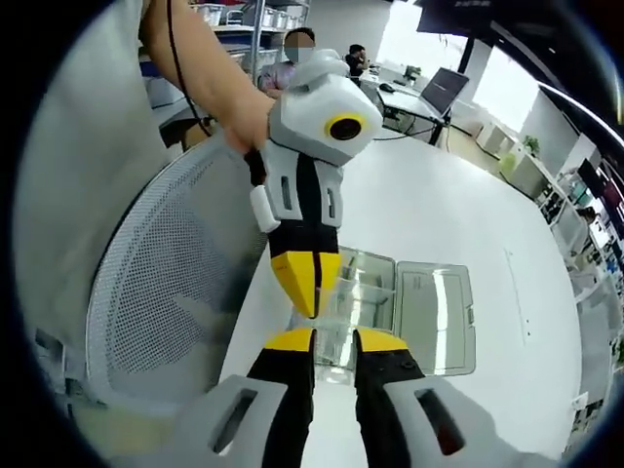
Question: Depth to the spot at (293, 243), please. Measure in inches. Number only.
Answer: 5.2

Question: Which has more distance from the camera: the spot at (445, 322) or the spot at (305, 308)?
Answer: spot at (445, 322)

Question: Does the spot at (230, 83) appear closer to the camera than the spot at (296, 128) in this picture?
Answer: No

Question: Report the depth value at the spot at (333, 252). Measure in inches. Number only.
Answer: 6.2

Question: Please determine how far apart the spot at (305, 308) and the spot at (445, 322) are. Measure in inches. Number only.
Answer: 8.3

Question: Work out how far the spot at (157, 269) is from the camera's viewpoint. Measure in inches. Number only.
Answer: 7.0

Question: How far from the spot at (230, 83) is the spot at (296, 128)? Measure in inches. Number only.
Answer: 5.4

